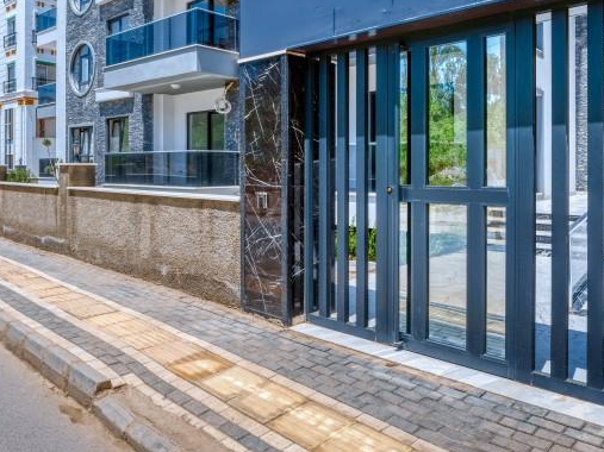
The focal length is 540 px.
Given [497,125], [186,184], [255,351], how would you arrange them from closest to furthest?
[497,125]
[255,351]
[186,184]

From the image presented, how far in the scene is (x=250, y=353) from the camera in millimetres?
5113

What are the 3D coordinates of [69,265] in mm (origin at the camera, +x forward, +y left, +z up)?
(9876, 4171, -666)

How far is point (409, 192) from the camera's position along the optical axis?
491 cm

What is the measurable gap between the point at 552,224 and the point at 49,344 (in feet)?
15.6

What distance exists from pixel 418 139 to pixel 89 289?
5.38 m

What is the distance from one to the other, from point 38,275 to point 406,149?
6818 millimetres

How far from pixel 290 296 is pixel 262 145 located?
1690mm

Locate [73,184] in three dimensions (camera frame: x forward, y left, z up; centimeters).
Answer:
(1071, 452, 87)

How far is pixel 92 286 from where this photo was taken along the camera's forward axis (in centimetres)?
811

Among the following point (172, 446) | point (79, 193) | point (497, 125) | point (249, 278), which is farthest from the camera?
point (79, 193)

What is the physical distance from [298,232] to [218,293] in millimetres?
1592

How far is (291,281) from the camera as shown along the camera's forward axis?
5.88 meters

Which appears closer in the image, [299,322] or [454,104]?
[454,104]

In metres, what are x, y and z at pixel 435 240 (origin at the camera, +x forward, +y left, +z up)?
(5.02, -1.26, -0.12)

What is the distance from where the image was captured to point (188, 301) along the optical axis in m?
7.05

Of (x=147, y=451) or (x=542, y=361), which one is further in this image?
(x=542, y=361)

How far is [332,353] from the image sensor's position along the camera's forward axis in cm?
508

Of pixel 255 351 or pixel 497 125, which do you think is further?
pixel 255 351

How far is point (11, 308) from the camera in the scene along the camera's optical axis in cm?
690

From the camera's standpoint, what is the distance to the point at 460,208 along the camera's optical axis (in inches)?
183

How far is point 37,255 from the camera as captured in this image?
36.8ft

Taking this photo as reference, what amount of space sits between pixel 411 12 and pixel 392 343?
3.02m
